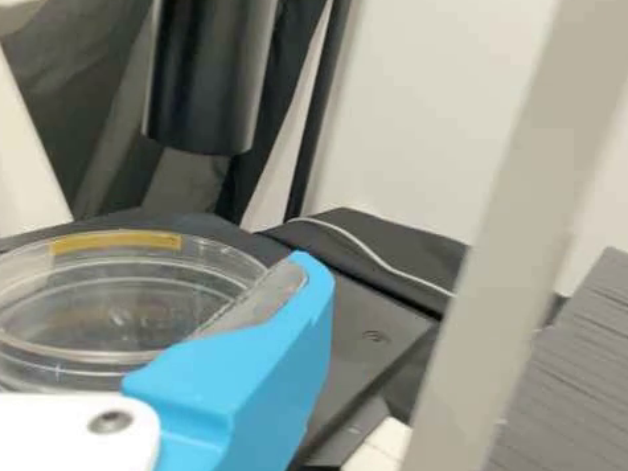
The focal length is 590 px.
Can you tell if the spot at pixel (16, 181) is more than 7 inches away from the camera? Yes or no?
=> Yes.
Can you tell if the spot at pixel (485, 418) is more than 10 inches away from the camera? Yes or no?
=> No.
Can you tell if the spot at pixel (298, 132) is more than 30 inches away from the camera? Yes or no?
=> Yes.
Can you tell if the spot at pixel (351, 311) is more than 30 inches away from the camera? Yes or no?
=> No.
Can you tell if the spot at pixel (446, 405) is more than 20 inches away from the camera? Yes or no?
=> No.
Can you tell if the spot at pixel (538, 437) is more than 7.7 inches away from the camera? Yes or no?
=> Yes.
